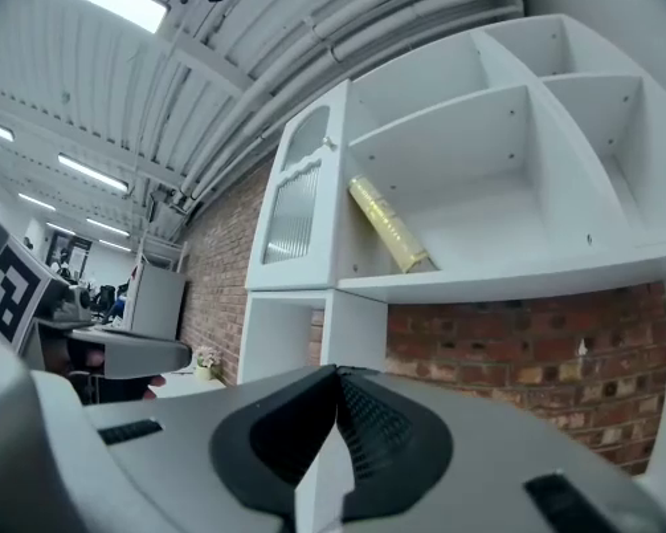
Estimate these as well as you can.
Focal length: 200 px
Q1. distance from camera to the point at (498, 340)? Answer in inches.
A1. 15.0

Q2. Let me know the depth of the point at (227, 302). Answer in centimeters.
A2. 126.7

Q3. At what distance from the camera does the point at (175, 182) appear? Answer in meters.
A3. 2.319

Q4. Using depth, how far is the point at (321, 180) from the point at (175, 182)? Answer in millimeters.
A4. 3107

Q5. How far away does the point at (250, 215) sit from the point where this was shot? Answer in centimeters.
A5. 138.3

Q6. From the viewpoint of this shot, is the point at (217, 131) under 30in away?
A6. No.

